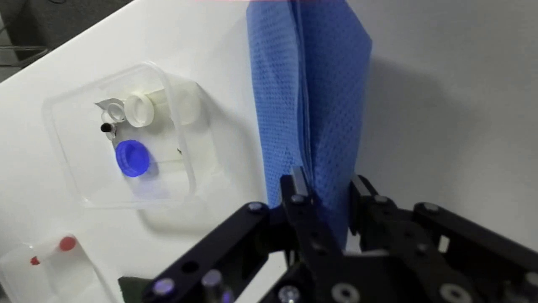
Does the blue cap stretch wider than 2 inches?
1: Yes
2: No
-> 2
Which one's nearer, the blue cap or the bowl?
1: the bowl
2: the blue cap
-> 2
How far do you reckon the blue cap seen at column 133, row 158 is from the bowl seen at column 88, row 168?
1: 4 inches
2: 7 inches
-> 1
